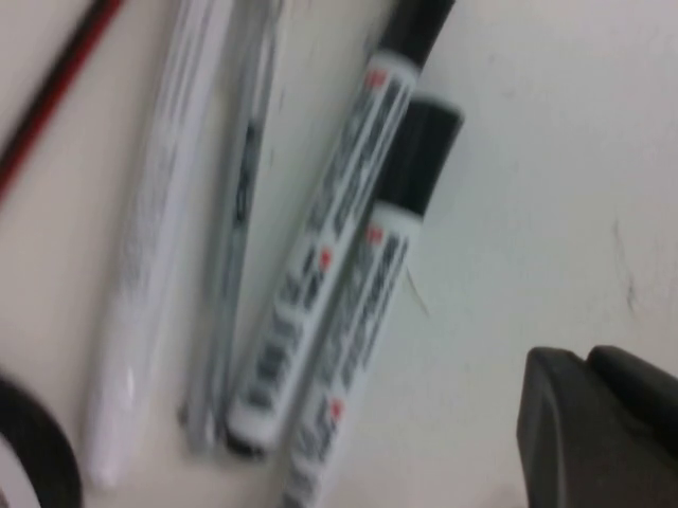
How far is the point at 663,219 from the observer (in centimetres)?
18.8

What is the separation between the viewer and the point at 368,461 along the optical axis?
0.19 metres

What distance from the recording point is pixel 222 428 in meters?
0.19

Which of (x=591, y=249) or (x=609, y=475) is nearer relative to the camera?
(x=609, y=475)

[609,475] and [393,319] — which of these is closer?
[609,475]

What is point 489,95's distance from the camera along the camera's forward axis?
0.601 feet

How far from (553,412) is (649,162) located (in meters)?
0.12

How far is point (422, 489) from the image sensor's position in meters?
0.19

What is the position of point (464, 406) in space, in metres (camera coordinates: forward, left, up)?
(0.191, -0.039, -0.043)

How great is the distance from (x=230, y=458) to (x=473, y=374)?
7.6cm

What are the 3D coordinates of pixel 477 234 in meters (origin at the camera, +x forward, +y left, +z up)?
(0.187, -0.042, 0.008)

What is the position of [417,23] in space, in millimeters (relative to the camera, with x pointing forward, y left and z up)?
(174, -23, 64)

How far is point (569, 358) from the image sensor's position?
10.9 cm

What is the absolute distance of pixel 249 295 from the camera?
0.18 m

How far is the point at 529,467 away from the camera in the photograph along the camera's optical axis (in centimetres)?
11.0

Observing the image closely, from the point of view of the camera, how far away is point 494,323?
190 mm

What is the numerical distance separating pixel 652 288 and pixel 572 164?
4.4cm

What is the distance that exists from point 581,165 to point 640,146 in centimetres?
1.8

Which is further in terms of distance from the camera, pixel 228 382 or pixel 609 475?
pixel 228 382

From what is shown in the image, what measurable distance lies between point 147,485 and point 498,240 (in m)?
0.13

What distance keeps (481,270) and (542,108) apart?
49 millimetres
